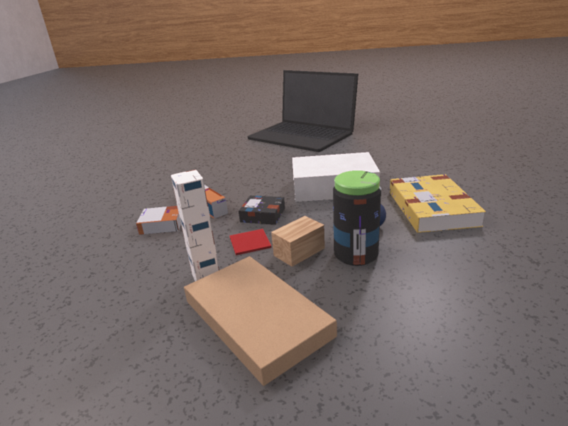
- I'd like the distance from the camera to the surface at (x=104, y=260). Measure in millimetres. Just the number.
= 794
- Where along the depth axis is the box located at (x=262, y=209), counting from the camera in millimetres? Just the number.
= 872
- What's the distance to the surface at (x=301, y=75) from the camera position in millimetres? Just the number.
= 1451
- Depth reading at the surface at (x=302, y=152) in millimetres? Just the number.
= 1267
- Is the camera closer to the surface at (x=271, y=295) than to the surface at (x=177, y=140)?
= yes
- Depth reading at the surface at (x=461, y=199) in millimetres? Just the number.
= 838
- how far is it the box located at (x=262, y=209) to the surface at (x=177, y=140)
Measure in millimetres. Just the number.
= 732
